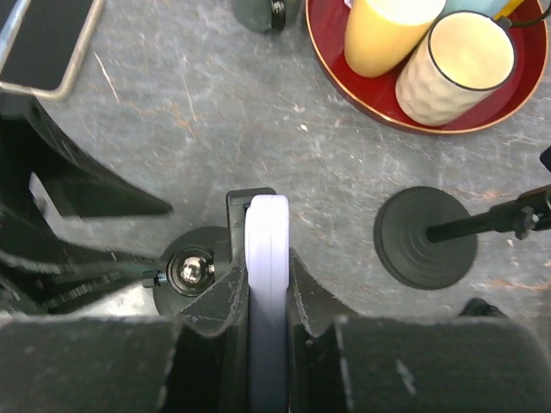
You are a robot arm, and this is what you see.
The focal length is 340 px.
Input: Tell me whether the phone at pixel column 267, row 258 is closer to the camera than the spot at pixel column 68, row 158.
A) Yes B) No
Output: A
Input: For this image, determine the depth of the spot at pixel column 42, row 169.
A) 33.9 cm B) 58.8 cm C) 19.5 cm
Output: C
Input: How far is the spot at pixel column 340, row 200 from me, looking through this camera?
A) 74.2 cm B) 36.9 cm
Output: B
